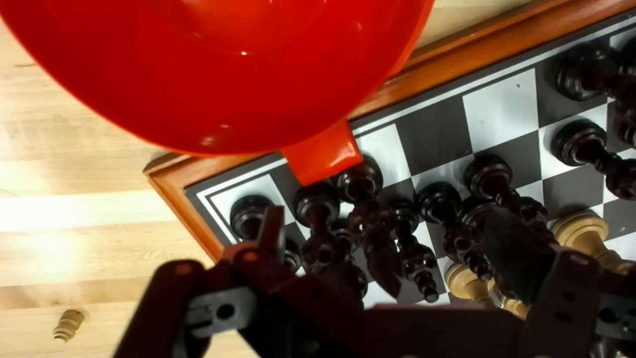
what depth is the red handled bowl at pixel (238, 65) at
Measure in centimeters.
18.7 cm
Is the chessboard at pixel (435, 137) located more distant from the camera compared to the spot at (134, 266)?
No
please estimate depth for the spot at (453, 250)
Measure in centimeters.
19.6 cm
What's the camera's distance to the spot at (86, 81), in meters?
0.130 m
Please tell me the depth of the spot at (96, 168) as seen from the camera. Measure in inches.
9.0 in
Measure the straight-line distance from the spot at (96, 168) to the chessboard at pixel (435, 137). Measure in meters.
0.208 m
